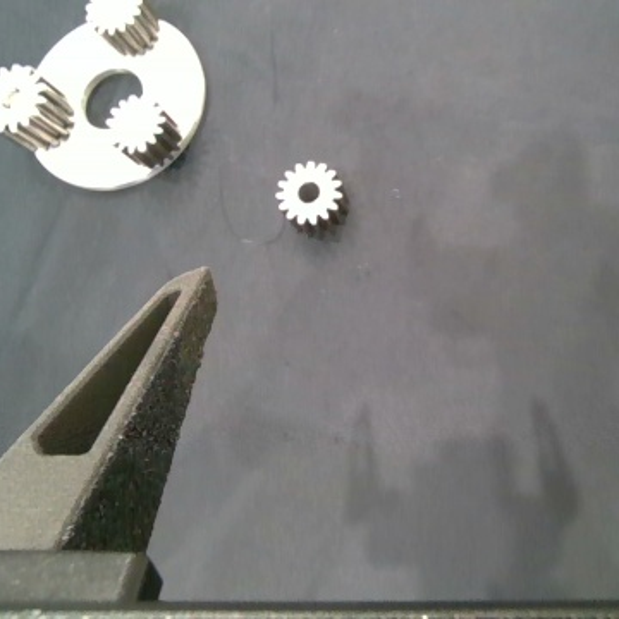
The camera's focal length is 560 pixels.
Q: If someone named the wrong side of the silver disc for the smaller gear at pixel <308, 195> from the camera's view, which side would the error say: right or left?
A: left
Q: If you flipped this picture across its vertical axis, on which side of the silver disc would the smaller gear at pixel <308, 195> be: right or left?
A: left
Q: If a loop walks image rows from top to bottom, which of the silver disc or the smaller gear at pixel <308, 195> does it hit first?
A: the silver disc
